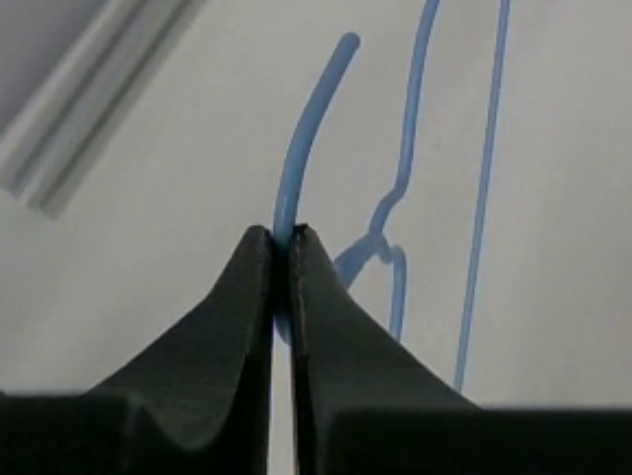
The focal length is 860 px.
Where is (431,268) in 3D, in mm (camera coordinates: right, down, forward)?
(73, 18, 554)

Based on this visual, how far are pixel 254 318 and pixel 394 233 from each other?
46.9 centimetres

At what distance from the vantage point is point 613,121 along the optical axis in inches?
21.47

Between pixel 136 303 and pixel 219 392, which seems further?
pixel 136 303

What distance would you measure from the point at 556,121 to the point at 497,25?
85 mm

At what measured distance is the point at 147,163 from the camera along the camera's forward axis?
25.36 inches

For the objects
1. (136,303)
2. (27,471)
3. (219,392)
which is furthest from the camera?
(136,303)

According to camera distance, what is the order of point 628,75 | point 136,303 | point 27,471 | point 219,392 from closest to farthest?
1. point 27,471
2. point 219,392
3. point 628,75
4. point 136,303

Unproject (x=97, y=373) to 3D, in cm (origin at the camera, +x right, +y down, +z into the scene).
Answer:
(-15.3, 9.3, 60.7)

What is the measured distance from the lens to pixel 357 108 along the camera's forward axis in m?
0.603

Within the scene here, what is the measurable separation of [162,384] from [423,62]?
1.760ft

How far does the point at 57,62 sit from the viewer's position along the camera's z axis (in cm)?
71.7

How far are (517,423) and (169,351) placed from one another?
63 millimetres

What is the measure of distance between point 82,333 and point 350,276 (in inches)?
7.96

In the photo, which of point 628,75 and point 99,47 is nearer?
point 628,75

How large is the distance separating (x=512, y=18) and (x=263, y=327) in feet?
1.748

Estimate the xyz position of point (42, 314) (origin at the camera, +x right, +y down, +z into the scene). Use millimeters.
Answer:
(-202, 56, 635)

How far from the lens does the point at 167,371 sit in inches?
3.43

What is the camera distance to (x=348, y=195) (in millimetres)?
585

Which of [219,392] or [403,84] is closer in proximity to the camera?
[219,392]

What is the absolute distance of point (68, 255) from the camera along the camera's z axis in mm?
642

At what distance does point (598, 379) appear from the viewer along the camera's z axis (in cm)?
50.5

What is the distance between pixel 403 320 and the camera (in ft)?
1.803
